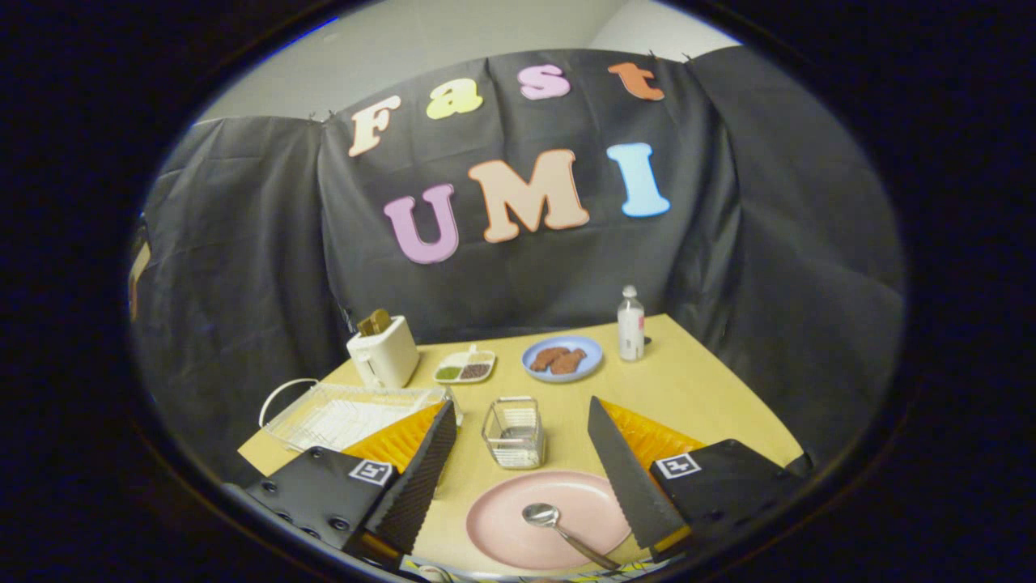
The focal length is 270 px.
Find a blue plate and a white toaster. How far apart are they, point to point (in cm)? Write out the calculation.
Blue plate: at (573, 342), depth ≈ 70.4 cm
White toaster: at (383, 353), depth ≈ 61.3 cm
Offset in the image plane ≈ 50.1 cm
Depth offset = 70.4 − 61.3 = 9.1 cm
Straight-line distance = √(offset in the image plane² + depth offset²) = √(50.1² + 9.1²) = 50.9 cm
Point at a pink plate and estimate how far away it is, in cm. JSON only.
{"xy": [584, 488], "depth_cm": 28.8}
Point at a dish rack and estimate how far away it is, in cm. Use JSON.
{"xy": [340, 411], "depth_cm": 51.8}
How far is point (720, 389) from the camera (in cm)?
40.4
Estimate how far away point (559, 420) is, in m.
0.462
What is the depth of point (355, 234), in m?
0.931
